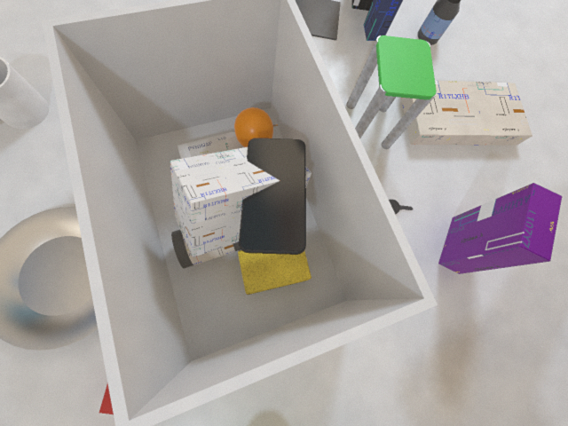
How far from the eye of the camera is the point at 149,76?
38.9 centimetres

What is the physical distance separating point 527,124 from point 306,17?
0.481m

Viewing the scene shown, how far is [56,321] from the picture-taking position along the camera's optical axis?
405mm

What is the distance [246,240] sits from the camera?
0.313 m

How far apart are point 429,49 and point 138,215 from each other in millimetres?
470

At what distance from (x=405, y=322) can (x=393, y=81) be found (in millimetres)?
358

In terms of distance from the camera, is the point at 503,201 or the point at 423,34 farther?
the point at 423,34

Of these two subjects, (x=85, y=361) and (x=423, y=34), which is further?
(x=423, y=34)

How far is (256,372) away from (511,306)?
47.4 centimetres

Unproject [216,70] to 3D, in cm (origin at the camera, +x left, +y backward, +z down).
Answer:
(9.5, -41.8, -20.2)

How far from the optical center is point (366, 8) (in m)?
0.640

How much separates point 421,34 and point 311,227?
0.494m

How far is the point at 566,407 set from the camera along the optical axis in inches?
17.59

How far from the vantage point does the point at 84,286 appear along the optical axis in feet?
1.394

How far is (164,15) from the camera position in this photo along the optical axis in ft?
1.053

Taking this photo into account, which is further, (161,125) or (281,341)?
(161,125)

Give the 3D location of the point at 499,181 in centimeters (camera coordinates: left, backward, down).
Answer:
(-40.3, -55.2, -5.9)

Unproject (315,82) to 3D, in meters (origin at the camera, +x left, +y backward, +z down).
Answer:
(-0.035, -0.328, -0.145)

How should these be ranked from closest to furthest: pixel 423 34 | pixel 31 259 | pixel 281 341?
pixel 281 341, pixel 31 259, pixel 423 34

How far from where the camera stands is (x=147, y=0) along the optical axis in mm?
593

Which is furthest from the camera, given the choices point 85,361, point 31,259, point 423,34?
point 423,34

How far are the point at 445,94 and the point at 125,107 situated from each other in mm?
551

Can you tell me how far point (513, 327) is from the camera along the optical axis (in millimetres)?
474
